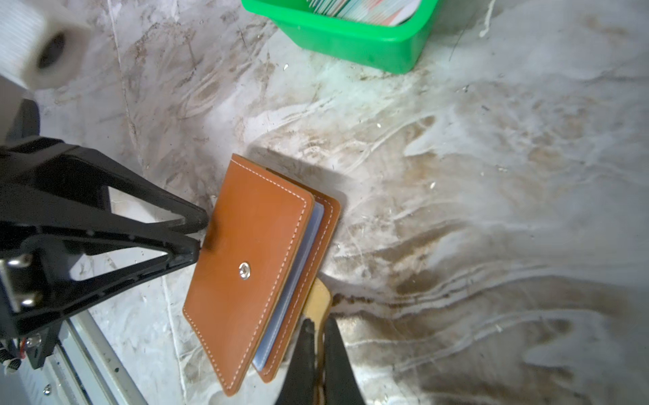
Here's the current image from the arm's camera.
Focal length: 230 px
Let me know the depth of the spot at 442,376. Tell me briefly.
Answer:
10.2cm from the camera.
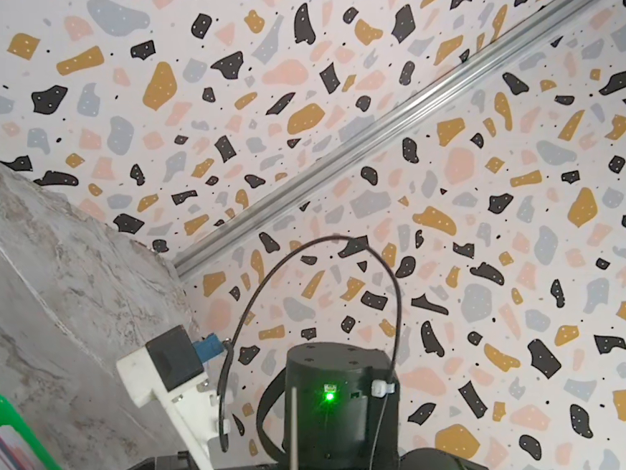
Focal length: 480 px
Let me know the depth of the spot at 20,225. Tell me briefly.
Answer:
50.5cm from the camera.
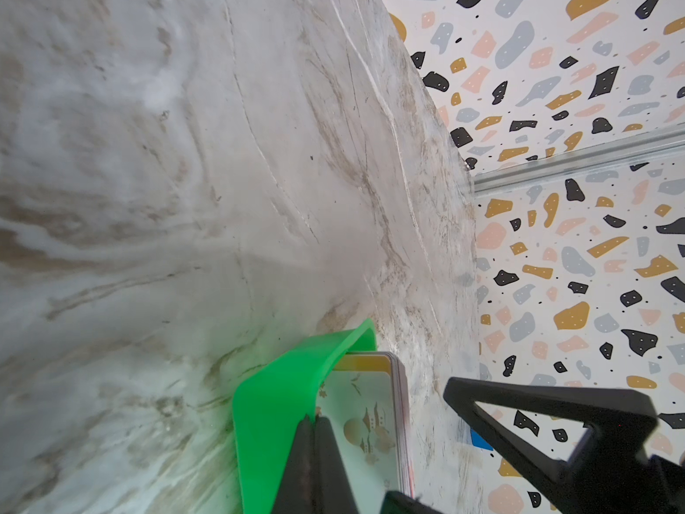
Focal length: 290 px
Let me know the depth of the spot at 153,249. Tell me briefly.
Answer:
11.0cm from the camera.
